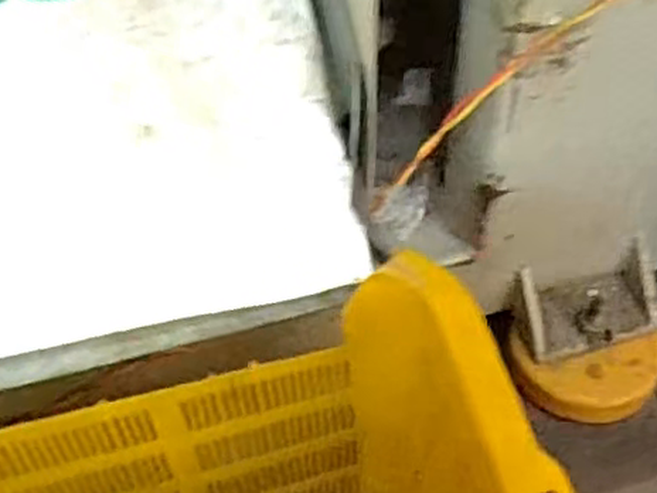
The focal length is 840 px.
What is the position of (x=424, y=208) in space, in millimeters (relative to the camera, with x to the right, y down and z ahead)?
(77, -30, 677)

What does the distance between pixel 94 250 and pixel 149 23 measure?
14.9 centimetres

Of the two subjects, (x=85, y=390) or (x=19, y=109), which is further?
(x=85, y=390)

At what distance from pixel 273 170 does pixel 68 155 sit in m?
0.125

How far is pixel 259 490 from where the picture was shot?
0.628m

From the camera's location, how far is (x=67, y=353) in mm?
496

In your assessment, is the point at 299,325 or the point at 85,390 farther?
the point at 299,325

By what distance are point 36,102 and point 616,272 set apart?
483 millimetres

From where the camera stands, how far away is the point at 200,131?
0.536m

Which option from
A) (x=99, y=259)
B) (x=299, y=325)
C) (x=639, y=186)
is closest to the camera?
(x=99, y=259)

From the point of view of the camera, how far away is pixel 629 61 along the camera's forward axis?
0.537m

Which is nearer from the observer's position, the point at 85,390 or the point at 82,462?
the point at 82,462

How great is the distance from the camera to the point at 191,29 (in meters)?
0.545

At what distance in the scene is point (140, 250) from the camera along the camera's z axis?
52.3cm

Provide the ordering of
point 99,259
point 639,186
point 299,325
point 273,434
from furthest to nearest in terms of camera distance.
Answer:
point 299,325, point 639,186, point 273,434, point 99,259

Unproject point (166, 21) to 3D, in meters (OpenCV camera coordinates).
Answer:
(-0.104, -0.144, 0.545)

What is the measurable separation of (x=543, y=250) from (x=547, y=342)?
85 mm

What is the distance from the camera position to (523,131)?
559 millimetres

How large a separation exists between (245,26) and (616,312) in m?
0.403

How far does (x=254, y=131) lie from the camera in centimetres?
53.4

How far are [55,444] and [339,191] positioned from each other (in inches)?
9.43

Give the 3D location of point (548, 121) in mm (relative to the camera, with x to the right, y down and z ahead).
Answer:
(147, -84, 558)

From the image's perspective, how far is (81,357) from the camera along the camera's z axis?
0.500 metres
